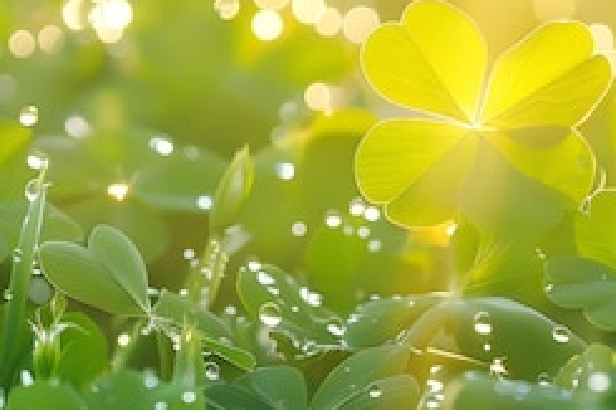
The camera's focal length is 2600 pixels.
**Question:** I want to know how far the green stem at [21, 277] is from the backlit leaf at [428, 61].
[A] 37 millimetres [B] 57 millimetres
**Answer:** B

**Question:** Report the depth value at the shamrock at [473, 109].
[A] 321 millimetres [B] 53 millimetres [C] 97 millimetres [D] 176 millimetres
**Answer:** A

**Question:** What's the depth to the backlit leaf at [428, 61]?
[A] 603 millimetres [B] 168 millimetres [C] 319 millimetres [D] 1142 millimetres
**Answer:** C

